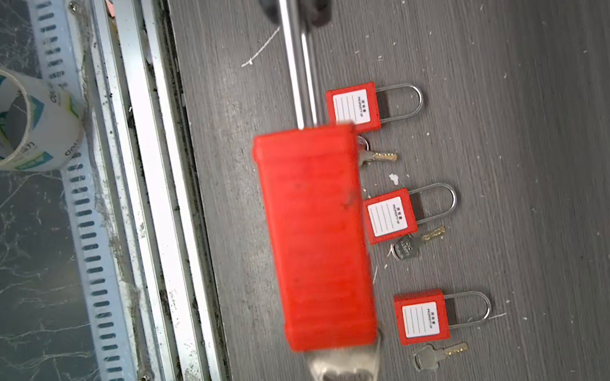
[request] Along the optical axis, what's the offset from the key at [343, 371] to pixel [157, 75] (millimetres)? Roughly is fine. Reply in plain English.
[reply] My estimate is 294 millimeters.
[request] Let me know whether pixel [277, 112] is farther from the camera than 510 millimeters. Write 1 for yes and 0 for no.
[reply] 0
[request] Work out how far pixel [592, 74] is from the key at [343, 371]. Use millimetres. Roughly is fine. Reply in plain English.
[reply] About 346 millimeters.
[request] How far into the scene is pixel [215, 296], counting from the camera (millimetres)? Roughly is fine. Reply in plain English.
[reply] Looks like 377 millimeters.
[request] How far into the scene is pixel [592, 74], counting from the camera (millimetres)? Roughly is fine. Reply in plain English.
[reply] The depth is 281 millimeters.
